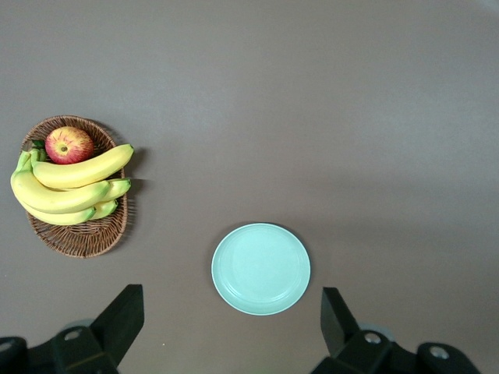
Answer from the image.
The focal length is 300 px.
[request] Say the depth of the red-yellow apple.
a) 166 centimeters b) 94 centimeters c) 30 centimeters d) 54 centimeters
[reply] d
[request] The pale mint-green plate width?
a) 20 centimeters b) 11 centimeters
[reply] a
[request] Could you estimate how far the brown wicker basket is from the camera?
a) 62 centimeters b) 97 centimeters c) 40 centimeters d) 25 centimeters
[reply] a
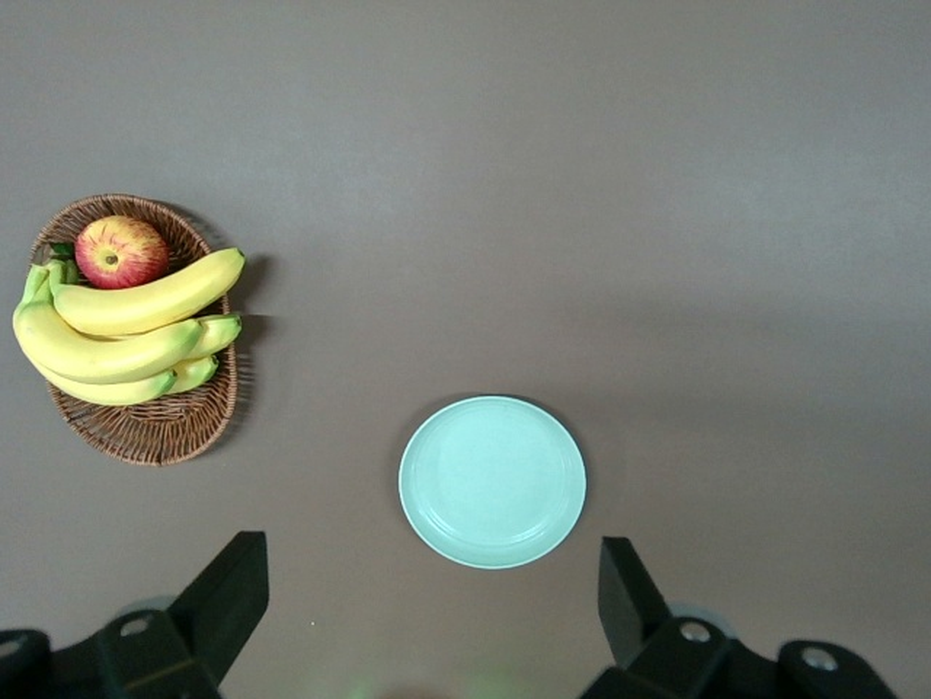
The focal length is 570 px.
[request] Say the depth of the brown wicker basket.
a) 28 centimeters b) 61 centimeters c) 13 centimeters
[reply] b
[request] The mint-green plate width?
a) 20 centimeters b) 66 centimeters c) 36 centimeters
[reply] a
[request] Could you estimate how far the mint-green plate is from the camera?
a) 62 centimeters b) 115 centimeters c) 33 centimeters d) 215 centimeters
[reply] a
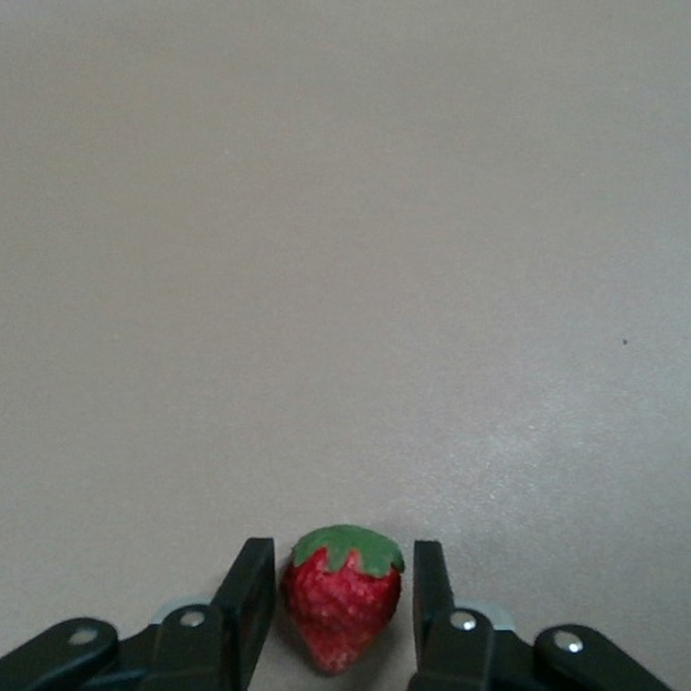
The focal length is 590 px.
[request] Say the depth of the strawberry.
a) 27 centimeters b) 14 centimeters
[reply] b
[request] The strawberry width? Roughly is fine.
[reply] 3 centimeters.
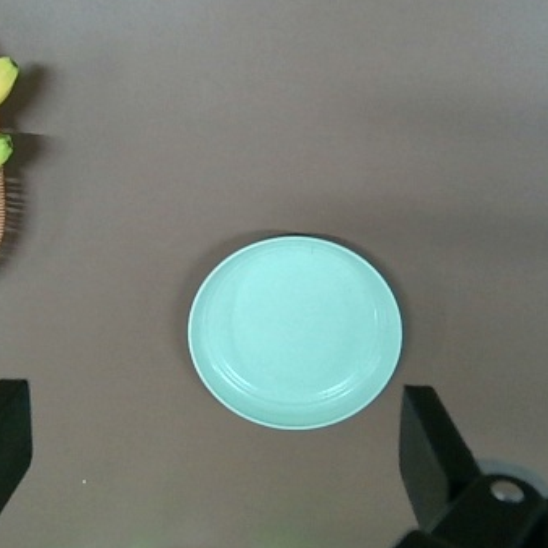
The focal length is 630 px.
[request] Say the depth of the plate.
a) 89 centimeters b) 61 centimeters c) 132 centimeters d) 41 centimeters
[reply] b
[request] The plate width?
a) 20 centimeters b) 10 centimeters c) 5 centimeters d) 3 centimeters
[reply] a
